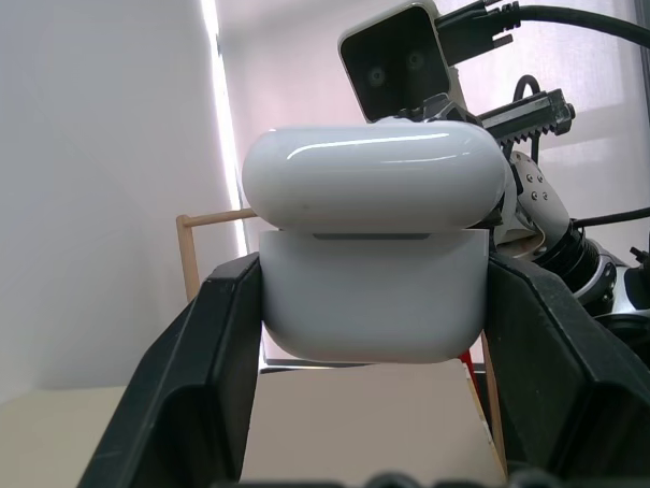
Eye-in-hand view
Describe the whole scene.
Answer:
A glossy white case with its lid slightly open is held between two black gripper jaws. Behind it are a white and black robot arm with a camera and cables, a wooden frame, and a pale surface. The background has a plain grey wall and a bright, translucent panel.
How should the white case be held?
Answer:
Grip it gently by its sides, since its glossy, rounded surface could slip or scratch.
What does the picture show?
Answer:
A black gripper holds a glossy white earbud-style case in front of another robot arm.
Could you check if point (553, 282) is closer to the camera than 20 centimetres?
Answer:
Yes
From the camera's point of view, is point (589, 292) or point (224, 273) farther away?
Answer:
Point (589, 292)
What depth would a depth sensor at the camera report for the case at (373, 259) in centimeters?
Answer:
About 9.0 centimetres
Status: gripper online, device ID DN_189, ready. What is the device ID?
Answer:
The device ID is DN_189.
